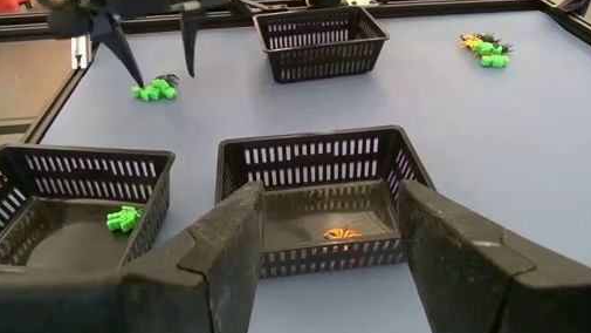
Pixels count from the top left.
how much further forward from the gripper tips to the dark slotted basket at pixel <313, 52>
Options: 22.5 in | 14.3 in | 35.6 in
14.3 in
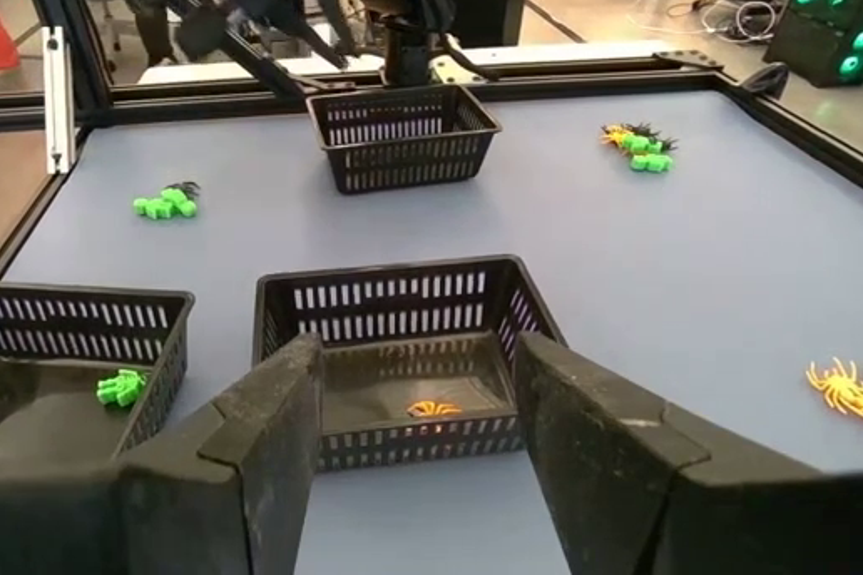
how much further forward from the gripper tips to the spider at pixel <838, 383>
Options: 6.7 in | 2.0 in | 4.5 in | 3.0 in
6.7 in
